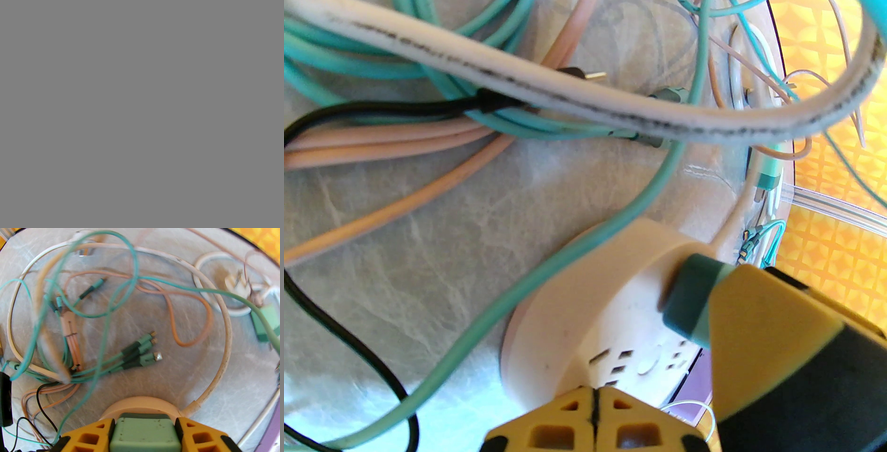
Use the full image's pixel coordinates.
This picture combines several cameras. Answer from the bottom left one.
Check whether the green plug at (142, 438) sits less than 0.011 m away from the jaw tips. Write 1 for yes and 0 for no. 0
